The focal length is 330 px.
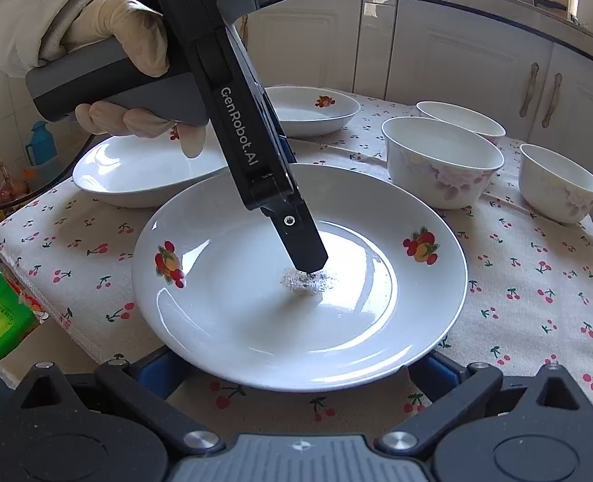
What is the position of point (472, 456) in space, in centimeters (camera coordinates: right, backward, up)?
(3.1, -4.5, -3.8)

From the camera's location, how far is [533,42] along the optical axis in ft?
1.705

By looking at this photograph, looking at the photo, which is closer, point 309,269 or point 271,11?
point 309,269

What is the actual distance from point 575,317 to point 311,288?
0.623ft

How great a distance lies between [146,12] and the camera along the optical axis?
0.431 feet

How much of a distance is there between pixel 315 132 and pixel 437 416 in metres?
0.345

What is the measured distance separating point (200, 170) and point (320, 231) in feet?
0.517

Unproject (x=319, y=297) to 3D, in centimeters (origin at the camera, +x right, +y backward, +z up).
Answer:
(1.1, -16.5, -2.8)

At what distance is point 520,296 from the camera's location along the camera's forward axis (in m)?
0.190

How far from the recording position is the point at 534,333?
0.540 feet

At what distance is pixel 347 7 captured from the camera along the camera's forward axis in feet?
2.245

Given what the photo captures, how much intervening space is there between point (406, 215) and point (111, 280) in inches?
7.39

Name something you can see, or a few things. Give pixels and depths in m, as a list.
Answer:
- dark stain (307,280): 0.174 m

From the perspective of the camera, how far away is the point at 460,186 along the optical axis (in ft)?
0.769

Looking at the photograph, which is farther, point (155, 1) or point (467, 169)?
point (467, 169)

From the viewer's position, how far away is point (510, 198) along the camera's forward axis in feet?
0.995

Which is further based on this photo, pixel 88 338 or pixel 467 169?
pixel 467 169

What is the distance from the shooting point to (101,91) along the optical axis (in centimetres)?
15.7
